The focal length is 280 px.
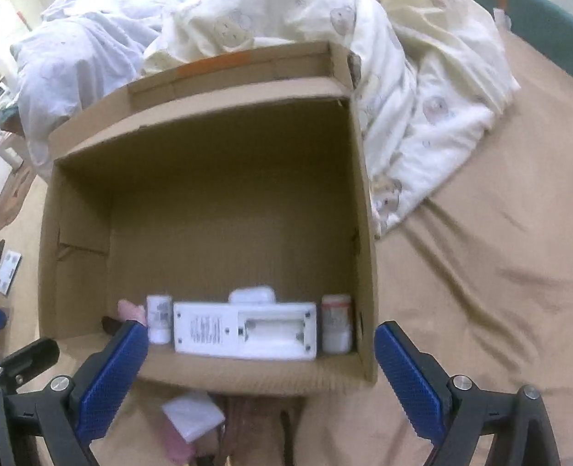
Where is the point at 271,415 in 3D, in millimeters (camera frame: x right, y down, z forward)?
(-10, 154, 204)

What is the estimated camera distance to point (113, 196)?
0.30 m

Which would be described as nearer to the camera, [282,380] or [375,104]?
[282,380]

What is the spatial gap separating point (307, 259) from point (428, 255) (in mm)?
124

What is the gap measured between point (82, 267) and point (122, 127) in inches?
6.08

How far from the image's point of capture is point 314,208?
0.864ft

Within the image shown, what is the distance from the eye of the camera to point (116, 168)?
243mm

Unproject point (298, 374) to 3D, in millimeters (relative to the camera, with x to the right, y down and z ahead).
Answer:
(9, 93, 170)

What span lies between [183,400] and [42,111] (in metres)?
0.53

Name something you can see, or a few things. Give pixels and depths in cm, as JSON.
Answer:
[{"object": "tan bed sheet", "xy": [495, 294], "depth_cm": 21.5}]

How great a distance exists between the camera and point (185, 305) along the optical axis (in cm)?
22.1

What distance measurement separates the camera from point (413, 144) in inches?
11.49

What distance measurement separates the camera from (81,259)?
0.24 metres

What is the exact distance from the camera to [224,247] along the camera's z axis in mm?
269

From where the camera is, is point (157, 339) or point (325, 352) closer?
point (325, 352)

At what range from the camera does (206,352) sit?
211mm

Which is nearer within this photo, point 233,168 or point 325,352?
point 325,352

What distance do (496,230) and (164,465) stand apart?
0.41 meters
